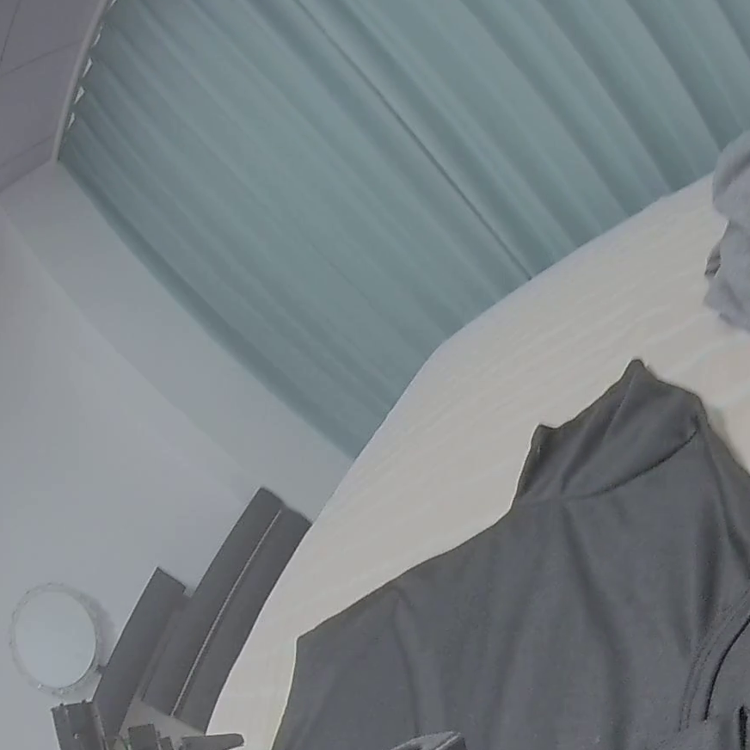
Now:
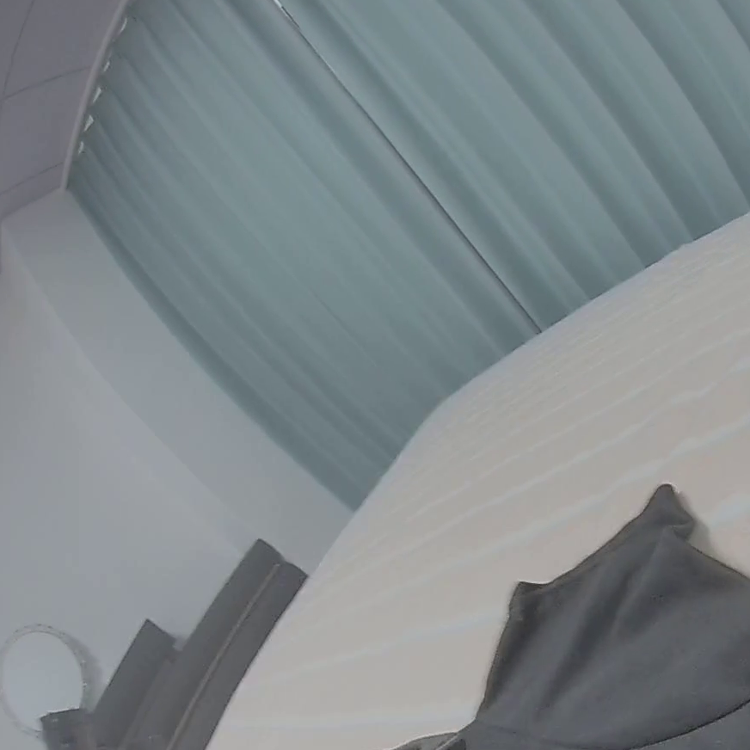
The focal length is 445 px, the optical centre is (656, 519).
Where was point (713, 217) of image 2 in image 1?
[690, 170]
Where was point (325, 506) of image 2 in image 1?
[325, 454]
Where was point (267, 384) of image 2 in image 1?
[267, 338]
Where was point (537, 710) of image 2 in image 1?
[553, 489]
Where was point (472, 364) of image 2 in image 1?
[467, 310]
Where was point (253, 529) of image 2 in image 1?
[256, 478]
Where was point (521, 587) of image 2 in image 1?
[540, 428]
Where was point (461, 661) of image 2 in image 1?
[494, 490]
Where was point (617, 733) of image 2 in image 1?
[603, 482]
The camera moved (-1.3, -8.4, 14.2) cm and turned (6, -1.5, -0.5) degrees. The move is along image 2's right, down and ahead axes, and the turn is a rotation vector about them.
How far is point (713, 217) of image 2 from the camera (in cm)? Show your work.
Same point in image 1: (690, 170)
Lens distortion: too large to triangulate
Estimated depth ≈ 113.7 cm
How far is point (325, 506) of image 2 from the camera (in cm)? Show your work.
Same point in image 1: (325, 454)
Lens distortion: too large to triangulate
Estimated depth ≈ 208.3 cm
